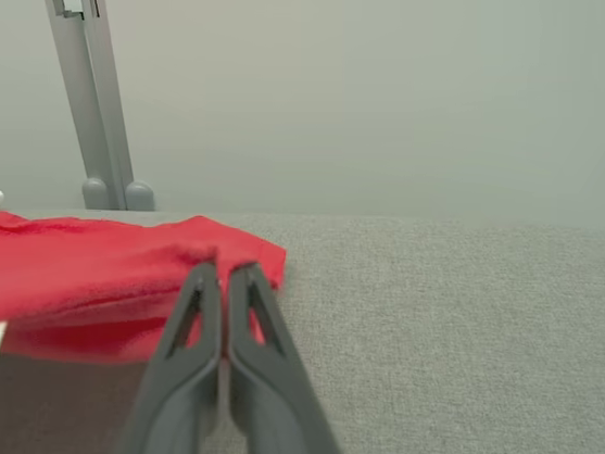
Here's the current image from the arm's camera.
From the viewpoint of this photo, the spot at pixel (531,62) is 68.3 cm away.
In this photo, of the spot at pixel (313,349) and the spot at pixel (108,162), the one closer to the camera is the spot at pixel (313,349).
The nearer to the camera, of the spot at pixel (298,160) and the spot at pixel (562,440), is the spot at pixel (562,440).
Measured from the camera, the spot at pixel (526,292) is 37.7 cm away.
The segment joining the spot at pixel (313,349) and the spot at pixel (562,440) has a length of 12.7 cm.
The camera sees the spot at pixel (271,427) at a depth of 6.8 cm.
